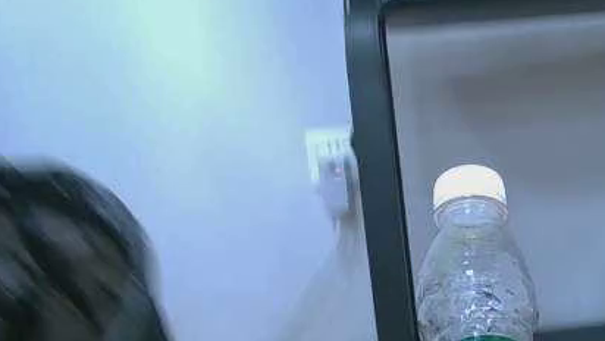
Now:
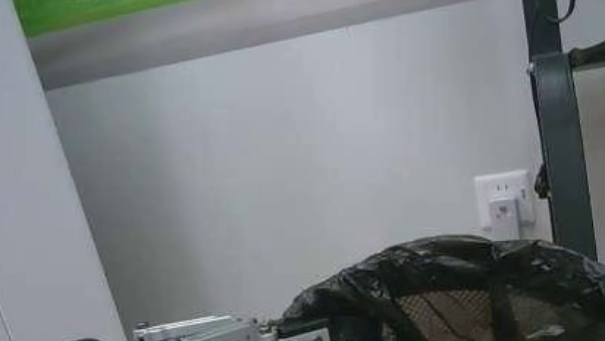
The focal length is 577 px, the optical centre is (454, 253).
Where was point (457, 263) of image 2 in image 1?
moved
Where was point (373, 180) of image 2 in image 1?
[198, 132]
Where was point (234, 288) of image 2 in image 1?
hidden
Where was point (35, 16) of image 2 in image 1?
out of view
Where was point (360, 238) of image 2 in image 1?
[184, 195]
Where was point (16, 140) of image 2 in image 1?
out of view
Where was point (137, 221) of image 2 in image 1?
out of view
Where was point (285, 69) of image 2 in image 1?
[96, 5]
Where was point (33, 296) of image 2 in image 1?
out of view
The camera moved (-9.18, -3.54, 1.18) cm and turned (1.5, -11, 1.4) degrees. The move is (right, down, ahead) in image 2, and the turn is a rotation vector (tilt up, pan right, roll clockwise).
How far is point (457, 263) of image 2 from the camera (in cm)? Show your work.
Match in image 1: it moved, so can't triangulate
Depth by eye ~ 31.5 cm
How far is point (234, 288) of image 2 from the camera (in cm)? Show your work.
Match in image 1: hidden, so can't triangulate
Depth by eye ~ 102.0 cm
